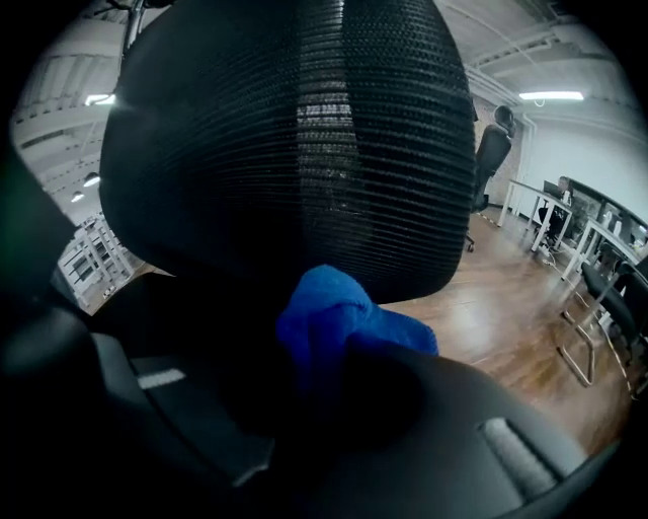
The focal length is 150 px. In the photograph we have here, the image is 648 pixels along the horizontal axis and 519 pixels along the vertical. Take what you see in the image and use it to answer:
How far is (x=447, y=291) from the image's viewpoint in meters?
0.813

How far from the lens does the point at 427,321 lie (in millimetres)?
679

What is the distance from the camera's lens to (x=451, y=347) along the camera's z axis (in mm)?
546

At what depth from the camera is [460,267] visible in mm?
967

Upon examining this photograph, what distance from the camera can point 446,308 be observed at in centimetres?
71.9

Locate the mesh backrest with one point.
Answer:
(303, 132)

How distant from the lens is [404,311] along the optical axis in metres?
0.755

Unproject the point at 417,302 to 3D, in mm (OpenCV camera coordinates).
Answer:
(531, 266, 787)

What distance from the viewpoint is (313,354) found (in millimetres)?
74

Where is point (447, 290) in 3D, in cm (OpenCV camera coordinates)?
(77.6, 21.8, 81.9)

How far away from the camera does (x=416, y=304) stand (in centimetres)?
77.9
